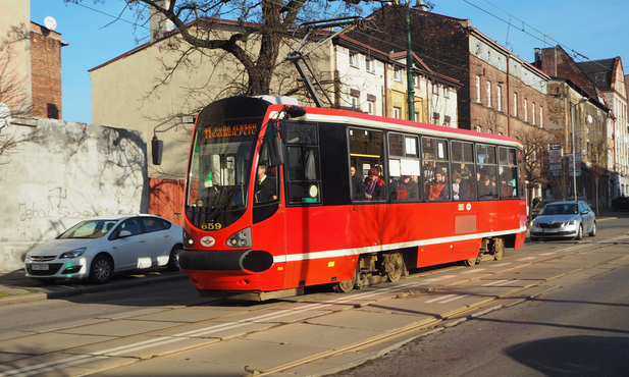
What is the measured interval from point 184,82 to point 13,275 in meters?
19.6

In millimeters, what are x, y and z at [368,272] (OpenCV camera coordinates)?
(1015, 1580, 12188)

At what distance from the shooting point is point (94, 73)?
38.0 meters

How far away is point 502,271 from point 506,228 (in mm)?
2602

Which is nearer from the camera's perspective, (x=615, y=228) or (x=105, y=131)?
(x=105, y=131)

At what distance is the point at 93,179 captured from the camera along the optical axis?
20734 mm

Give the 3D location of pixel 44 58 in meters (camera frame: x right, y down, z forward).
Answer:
(-14.39, -6.92, 34.56)

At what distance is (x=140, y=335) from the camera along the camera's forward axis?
7973mm

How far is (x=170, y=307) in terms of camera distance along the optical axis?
10672mm

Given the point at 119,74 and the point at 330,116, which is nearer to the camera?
the point at 330,116

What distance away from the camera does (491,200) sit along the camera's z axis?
16.1m

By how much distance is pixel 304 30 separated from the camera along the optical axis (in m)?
20.9

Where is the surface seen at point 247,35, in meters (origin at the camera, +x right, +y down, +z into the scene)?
(-2.02, -4.61, 19.50)

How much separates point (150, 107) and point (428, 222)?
2553 centimetres

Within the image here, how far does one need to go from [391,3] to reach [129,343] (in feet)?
53.7

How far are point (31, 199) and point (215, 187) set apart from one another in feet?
35.9

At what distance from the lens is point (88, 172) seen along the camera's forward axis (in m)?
20.6

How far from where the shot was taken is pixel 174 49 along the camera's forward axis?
21.2 meters

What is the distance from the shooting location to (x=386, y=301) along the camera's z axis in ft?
33.9

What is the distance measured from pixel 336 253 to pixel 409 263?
296cm

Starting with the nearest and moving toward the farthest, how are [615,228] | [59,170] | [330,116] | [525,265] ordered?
[330,116]
[525,265]
[59,170]
[615,228]

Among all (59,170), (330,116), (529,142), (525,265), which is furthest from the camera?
(529,142)

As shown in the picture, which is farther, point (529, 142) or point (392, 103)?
point (529, 142)
